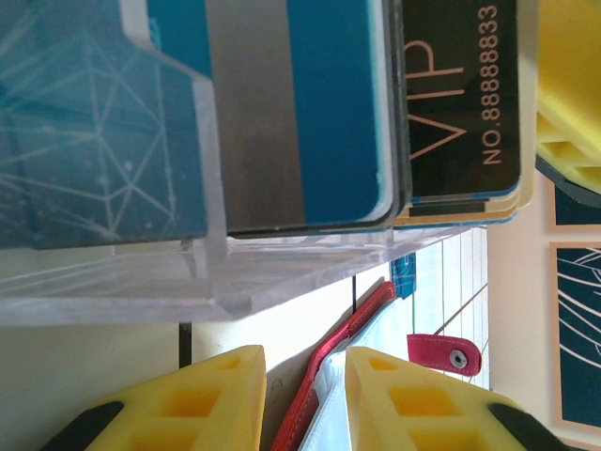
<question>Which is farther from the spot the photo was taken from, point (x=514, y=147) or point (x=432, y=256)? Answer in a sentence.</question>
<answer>Of the pair point (x=514, y=147) and point (x=432, y=256), the one farther out is point (x=432, y=256).</answer>
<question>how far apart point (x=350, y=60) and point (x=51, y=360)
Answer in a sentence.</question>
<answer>Point (x=350, y=60) and point (x=51, y=360) are 2.7 inches apart.</answer>
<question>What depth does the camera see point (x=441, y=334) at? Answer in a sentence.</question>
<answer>Point (x=441, y=334) lies at roughly 13.2 inches from the camera.</answer>
